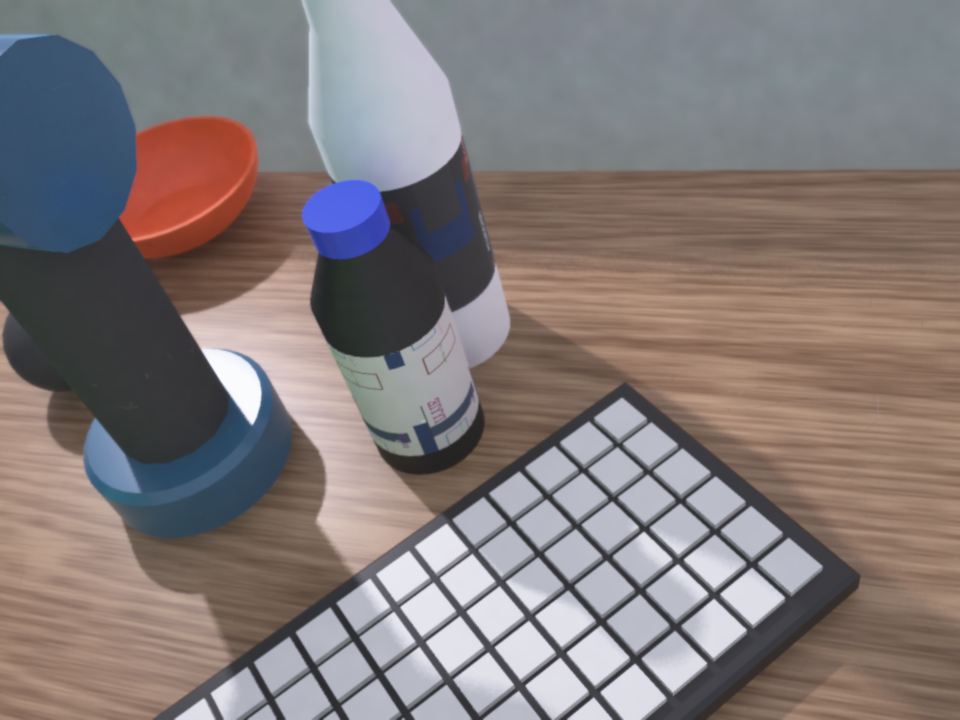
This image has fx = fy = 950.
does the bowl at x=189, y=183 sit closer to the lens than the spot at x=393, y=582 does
no
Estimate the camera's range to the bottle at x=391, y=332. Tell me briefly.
The bottle at x=391, y=332 sits about 36.4 centimetres away.
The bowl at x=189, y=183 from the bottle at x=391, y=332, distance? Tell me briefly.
They're about 32.1 centimetres apart.
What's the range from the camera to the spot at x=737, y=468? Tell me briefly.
40.0 centimetres from the camera.
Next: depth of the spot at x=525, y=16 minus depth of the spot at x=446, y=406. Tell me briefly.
Depth difference is 23.5 centimetres.
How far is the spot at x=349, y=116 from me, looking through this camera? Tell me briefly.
That's 36.6 centimetres.
